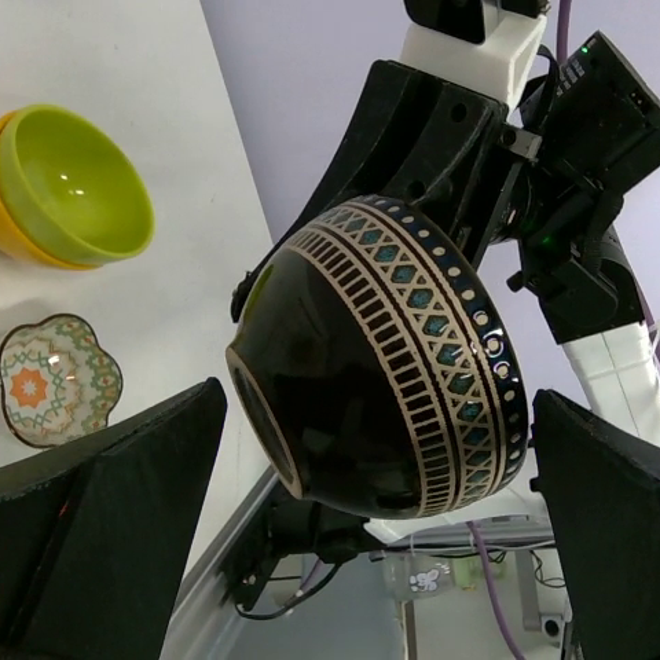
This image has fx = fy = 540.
[request] Give the lateral move that would center the gripper on the patterned bowl @ 52,384. Reply in plain English.
[reply] The left/right displacement of the patterned bowl @ 52,384 relative to the tool tip is 25.2 cm left.
[request] How far does the hand need to go straight ahead to be even with the patterned bowl @ 52,384? Reply in plain English.
[reply] Depth-wise, along the approach, the patterned bowl @ 52,384 lies in front of the fingers by 13.7 cm.
